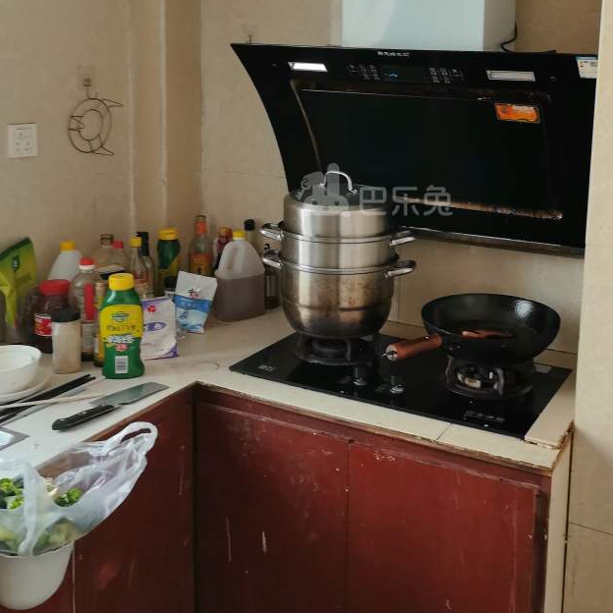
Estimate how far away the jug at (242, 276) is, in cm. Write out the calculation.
Edge pixels: (241, 229), (238, 321)
Physical size ≈ 26.5 cm
Apparent size = √((241 - 238)² + (321 - 229)²) = 92 px
Focal length ≈ 820 px
Distance from the camera = focal length × physical size / apparent size = 820 × 26.5 / 92 = 236.2 cm
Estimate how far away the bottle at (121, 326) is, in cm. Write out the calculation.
Edge pixels: (120, 272), (121, 380)
Physical size ≈ 24.6 cm
Apparent size = √((121 - 120)² + (380 - 272)²) = 108 px
Distance from the camera = focal length × physical size / apparent size = 820 × 24.6 / 108 = 186.8 cm
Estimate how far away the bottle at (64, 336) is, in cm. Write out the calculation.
Edge pixels: (66, 306), (66, 374)
Physical size ≈ 15.8 cm
Apparent size = 374 - 306 = 68 px
Distance from the camera = focal length × physical size / apparent size = 820 × 15.8 / 68 = 190.5 cm
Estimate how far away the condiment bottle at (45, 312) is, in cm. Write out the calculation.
Edge pixels: (64, 279), (42, 352)
Physical size ≈ 19.2 cm
Apparent size = √((64 - 42)² + (352 - 279)²) = 76 px
Distance from the camera = focal length × physical size / apparent size = 820 × 19.2 / 76 = 207.2 cm
